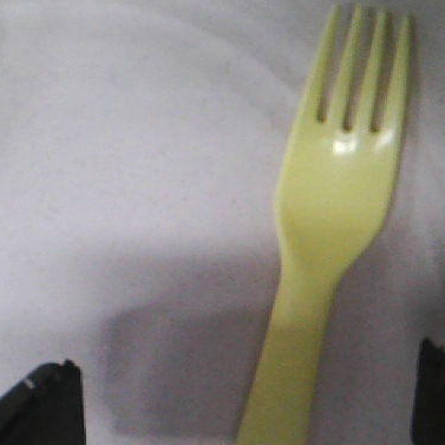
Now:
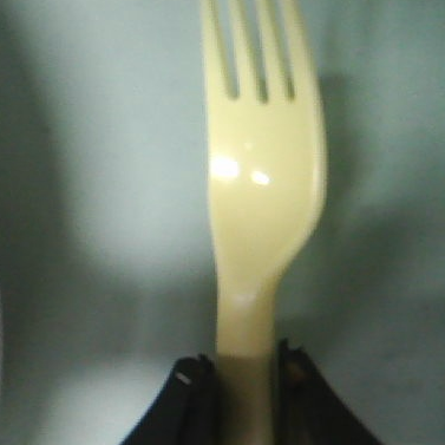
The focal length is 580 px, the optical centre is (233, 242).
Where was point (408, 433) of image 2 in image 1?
out of view
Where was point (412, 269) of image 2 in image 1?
out of view
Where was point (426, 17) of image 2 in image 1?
out of view
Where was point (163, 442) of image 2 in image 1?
on the gripper
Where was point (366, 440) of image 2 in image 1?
on the gripper
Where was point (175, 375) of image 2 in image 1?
on the gripper
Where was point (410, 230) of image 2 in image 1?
out of view
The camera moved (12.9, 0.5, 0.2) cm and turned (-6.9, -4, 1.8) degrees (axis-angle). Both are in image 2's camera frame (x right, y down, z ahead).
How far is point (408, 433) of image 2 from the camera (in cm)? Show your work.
Same point in image 1: out of view, so can't triangulate
Estimated depth ≈ 13.1 cm
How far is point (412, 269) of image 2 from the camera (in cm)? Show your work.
Same point in image 1: out of view, so can't triangulate
Estimated depth ≈ 12.4 cm
